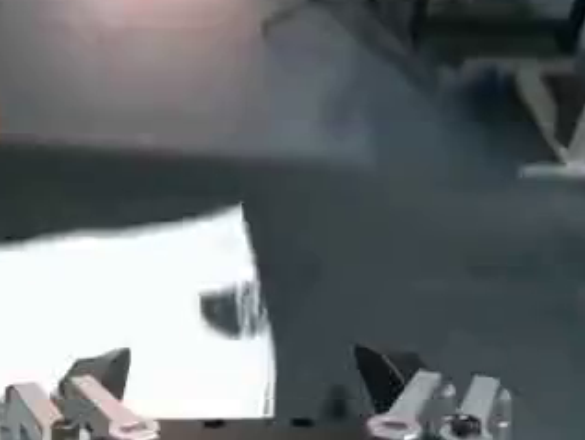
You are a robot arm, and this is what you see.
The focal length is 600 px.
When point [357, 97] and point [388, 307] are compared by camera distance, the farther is point [357, 97].
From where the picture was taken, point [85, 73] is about 2.036 m away.
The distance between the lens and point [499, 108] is 1.925 m.
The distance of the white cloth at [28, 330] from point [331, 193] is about 0.161 m.
